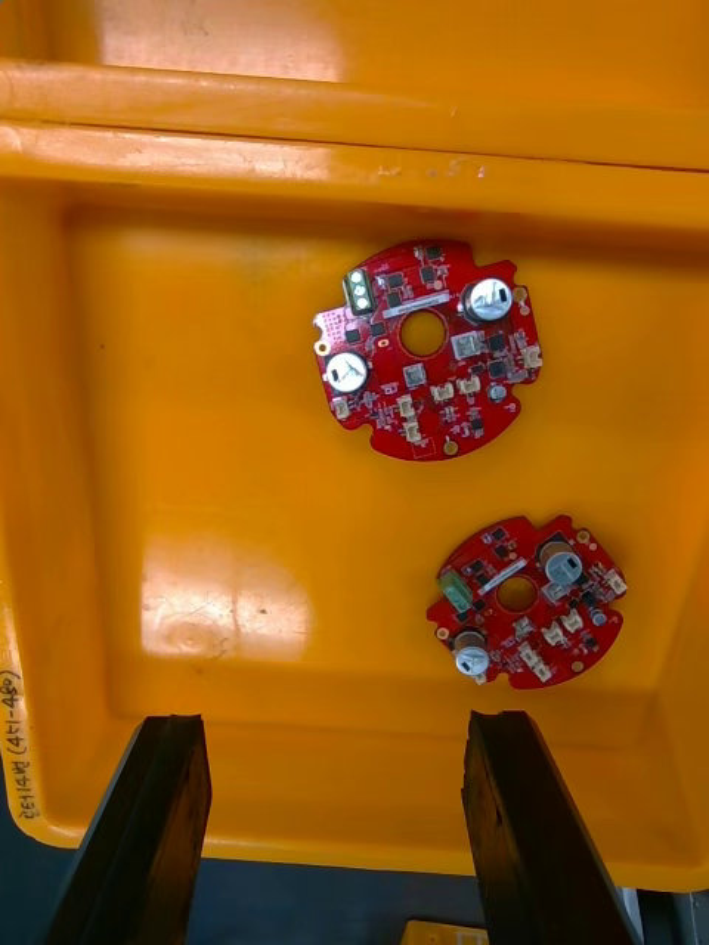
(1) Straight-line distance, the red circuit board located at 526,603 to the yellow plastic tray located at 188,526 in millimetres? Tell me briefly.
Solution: Approximately 171 millimeters.
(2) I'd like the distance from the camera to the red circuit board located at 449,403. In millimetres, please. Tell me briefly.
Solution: Estimated at 245 millimeters.
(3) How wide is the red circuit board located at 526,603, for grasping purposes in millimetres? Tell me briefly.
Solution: My estimate is 86 millimeters.
